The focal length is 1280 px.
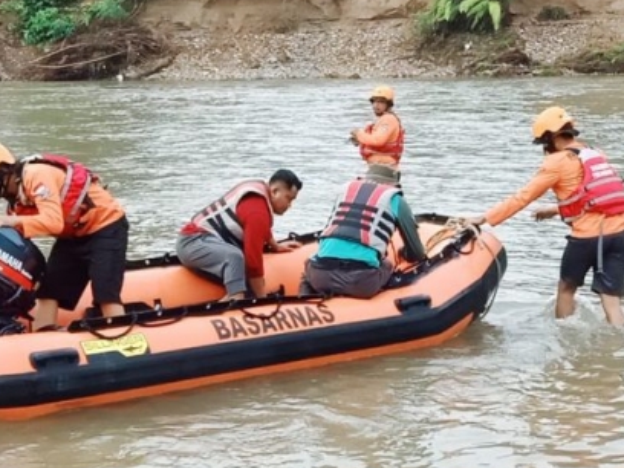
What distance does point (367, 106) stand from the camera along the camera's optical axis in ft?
67.5

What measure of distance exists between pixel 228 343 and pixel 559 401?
5.30 ft

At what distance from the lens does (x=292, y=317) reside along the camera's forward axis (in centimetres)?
662

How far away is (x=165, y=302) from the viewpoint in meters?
7.03

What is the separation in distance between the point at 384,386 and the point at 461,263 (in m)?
1.28

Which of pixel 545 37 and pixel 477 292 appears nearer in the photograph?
pixel 477 292

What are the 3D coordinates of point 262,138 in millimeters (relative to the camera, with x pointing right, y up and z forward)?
(-638, 1225, 16448)

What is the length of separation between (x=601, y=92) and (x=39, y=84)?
11.6 m

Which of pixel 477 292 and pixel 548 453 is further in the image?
pixel 477 292

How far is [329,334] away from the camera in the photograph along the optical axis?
21.8 ft

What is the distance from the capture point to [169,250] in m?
9.59

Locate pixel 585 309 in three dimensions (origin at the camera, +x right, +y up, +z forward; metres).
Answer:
(1.61, -0.45, 7.62)

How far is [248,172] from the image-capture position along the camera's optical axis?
44.1ft

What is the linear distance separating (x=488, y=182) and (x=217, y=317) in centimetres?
649

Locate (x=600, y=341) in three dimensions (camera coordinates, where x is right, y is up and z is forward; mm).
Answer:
(1576, -590, 7072)

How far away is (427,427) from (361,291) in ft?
4.33

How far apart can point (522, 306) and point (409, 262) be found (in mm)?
822

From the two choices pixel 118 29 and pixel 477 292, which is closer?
pixel 477 292

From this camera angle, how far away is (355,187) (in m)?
6.99

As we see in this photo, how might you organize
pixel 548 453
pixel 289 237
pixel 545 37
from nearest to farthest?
pixel 548 453 < pixel 289 237 < pixel 545 37

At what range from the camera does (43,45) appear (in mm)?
28678

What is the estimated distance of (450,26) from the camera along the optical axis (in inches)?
1091

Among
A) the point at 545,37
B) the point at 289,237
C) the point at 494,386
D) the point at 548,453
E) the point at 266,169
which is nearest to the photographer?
the point at 548,453
